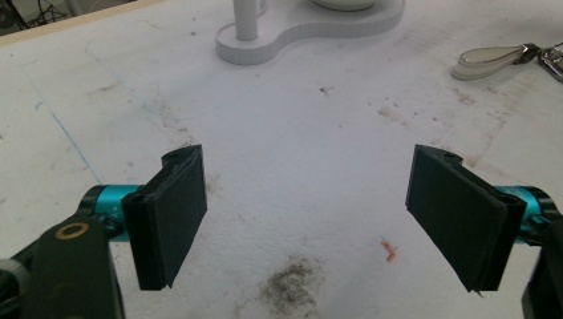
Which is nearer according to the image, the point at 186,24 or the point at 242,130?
the point at 242,130

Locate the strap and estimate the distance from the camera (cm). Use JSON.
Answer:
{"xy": [490, 60], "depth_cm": 24.8}

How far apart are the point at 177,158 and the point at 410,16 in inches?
14.02

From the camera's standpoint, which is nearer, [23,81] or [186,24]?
[23,81]

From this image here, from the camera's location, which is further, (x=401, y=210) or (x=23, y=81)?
(x=23, y=81)

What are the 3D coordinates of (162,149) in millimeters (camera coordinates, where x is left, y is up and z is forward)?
(78, 6, 190)

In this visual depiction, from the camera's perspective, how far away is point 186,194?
0.279 ft

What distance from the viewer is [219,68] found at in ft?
0.84

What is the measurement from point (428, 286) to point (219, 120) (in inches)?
6.41

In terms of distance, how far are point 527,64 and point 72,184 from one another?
0.39 metres

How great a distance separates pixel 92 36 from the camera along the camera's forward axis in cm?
28.6

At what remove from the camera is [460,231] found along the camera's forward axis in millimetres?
79

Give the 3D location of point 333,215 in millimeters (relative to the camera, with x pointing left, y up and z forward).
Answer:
(-30, -32, 160)

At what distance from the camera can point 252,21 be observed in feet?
0.82

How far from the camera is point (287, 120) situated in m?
0.21

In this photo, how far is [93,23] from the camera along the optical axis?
0.30 meters

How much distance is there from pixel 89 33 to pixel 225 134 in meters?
0.21

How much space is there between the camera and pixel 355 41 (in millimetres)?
294
